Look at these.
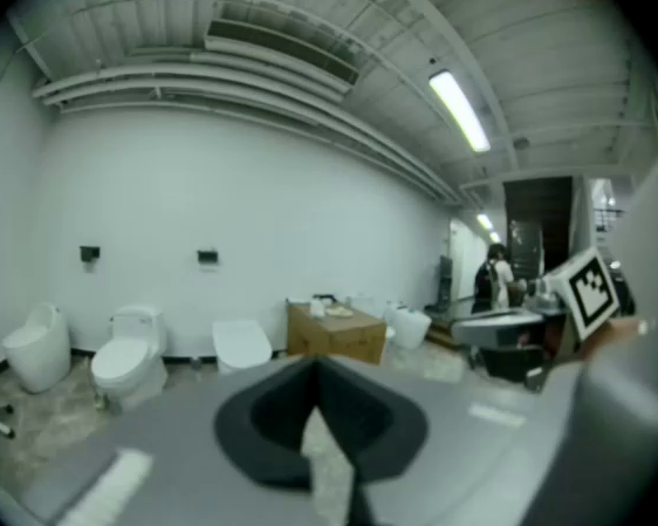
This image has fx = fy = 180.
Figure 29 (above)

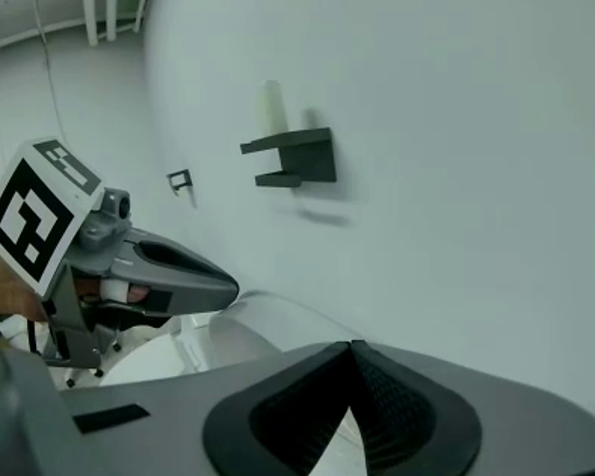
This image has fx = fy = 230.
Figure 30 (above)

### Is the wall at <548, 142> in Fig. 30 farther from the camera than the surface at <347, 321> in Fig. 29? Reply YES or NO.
NO

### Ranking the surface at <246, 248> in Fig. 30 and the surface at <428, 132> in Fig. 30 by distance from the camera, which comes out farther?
the surface at <246, 248> in Fig. 30

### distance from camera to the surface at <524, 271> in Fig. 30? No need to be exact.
approximately 0.2 m

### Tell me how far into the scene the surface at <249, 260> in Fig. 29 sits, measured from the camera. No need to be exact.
approximately 1.5 m

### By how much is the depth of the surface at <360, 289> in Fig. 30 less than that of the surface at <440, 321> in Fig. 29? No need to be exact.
2.2 m

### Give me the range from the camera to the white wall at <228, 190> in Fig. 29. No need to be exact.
approximately 1.4 m

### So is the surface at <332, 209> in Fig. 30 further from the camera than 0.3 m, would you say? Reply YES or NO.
YES

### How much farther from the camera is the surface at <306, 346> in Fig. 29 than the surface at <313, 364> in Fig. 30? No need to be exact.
1.3 m

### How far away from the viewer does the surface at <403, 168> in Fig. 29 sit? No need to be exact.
approximately 2.4 m

